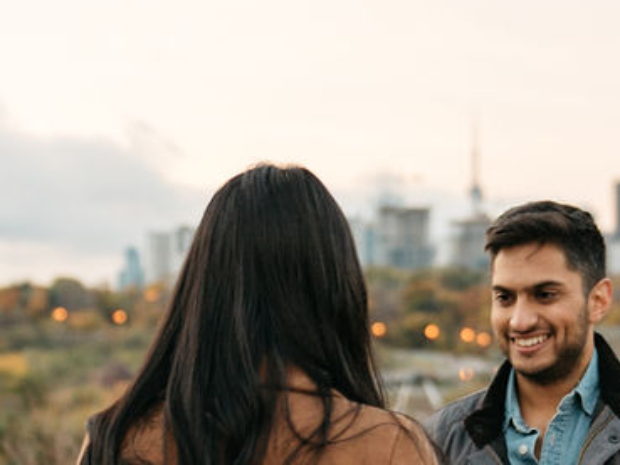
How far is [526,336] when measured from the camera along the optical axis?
8.98 ft

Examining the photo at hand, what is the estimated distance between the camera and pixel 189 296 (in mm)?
2013

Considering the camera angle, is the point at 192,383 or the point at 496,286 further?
the point at 496,286

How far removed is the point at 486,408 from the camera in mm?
2798

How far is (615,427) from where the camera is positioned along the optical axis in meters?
2.67

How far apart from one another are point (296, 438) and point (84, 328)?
1853 inches

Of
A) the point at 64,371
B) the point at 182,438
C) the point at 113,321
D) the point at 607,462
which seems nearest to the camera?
the point at 182,438

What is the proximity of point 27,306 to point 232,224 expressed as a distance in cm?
4977

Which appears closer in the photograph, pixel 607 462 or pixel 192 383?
pixel 192 383

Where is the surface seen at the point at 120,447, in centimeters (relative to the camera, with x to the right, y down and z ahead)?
(-24, 27, 196)

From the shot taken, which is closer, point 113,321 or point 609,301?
point 609,301

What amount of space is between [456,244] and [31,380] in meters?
20.3

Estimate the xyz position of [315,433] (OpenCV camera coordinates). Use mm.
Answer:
(6, 250, 1895)

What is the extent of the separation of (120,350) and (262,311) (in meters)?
41.6

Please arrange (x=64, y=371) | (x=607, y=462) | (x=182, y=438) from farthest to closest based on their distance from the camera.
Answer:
(x=64, y=371), (x=607, y=462), (x=182, y=438)

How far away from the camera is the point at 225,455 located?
1872 millimetres

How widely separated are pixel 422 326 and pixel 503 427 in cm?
2702

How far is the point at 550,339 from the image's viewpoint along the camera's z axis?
8.96ft

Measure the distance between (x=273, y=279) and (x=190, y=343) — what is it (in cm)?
13

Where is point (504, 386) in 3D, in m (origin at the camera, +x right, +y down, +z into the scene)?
(0.36, 0.29, 2.83)

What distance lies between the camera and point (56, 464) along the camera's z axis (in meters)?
16.9

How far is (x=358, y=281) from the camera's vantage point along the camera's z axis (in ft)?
6.71

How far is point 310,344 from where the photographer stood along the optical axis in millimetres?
1962
